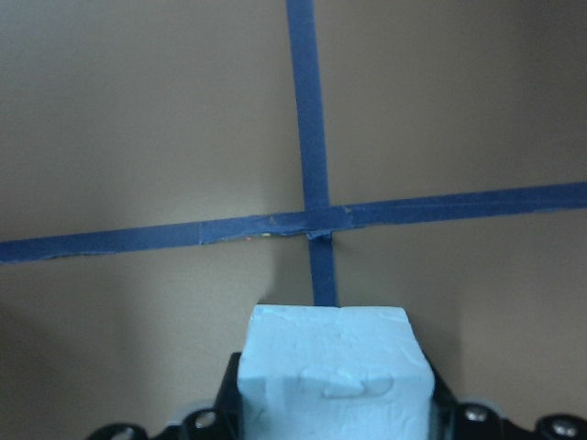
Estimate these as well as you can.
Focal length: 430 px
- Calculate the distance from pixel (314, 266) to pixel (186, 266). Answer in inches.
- They're about 2.1 in apart.
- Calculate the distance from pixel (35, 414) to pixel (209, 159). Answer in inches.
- They're about 5.8 in apart.
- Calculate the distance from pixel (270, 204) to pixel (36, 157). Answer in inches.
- They're about 4.0 in apart.
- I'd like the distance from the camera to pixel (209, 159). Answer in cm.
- Roughly 17.3 cm from the viewpoint.
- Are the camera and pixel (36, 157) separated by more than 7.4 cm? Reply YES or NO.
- YES
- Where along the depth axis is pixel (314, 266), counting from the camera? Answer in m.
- I'd estimate 0.174 m.
